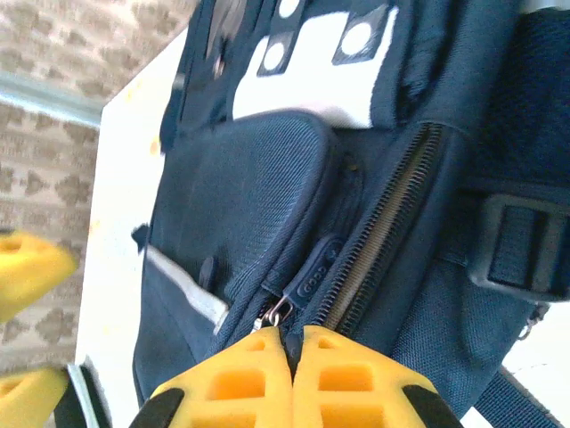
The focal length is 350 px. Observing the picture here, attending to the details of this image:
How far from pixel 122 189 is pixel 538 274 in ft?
1.959

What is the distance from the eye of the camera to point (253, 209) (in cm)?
15.6

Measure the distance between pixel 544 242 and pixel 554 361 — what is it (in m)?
0.086

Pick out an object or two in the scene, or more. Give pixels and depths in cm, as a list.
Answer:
- black plastic buckle [522, 245]: 11.5 cm

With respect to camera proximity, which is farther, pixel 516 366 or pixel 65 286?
pixel 65 286

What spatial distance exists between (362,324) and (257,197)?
0.071 meters

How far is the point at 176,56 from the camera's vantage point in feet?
1.650

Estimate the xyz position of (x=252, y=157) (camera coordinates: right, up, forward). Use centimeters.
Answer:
(-1.7, 2.7, 16.8)

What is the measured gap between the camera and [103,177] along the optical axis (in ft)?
2.187

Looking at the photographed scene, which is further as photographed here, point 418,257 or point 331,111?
point 331,111

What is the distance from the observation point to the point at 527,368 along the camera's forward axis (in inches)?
6.54

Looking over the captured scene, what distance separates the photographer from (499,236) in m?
0.119

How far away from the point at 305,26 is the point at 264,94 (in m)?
0.042

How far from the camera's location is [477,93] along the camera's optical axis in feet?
0.404

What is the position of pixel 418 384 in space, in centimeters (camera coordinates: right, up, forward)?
(2.4, -3.1, 6.3)

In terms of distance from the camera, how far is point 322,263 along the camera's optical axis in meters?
0.124

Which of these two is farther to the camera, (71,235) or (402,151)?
(71,235)

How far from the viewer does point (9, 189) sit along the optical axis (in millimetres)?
669
